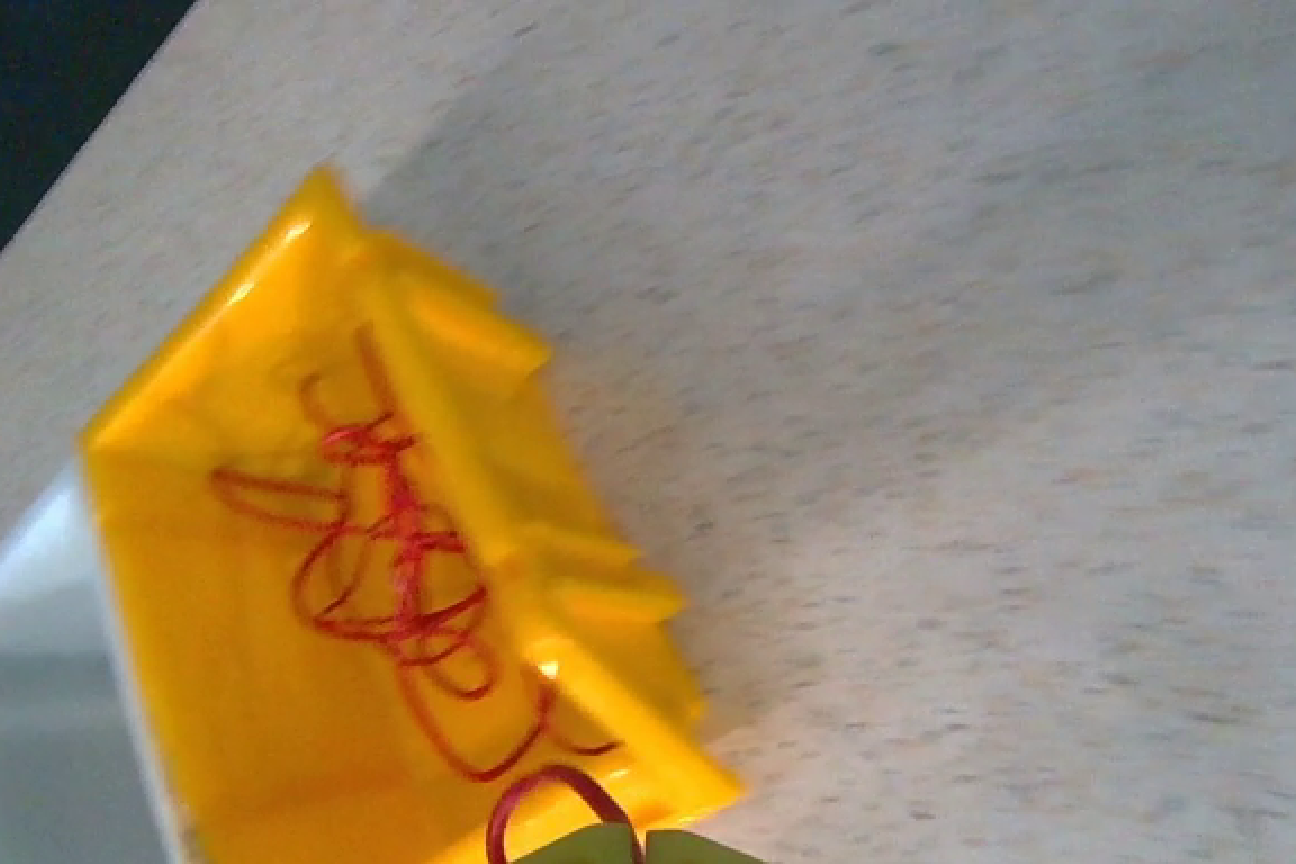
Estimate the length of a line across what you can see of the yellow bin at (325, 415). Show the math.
True span ≈ 13.0 cm
Edges: (121, 626), (577, 471)
Span in pixels = √((577 - 121)² + (626 - 471)²) = 482 px
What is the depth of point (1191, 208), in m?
0.19
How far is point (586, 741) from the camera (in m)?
0.25
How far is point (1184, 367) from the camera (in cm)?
18.7
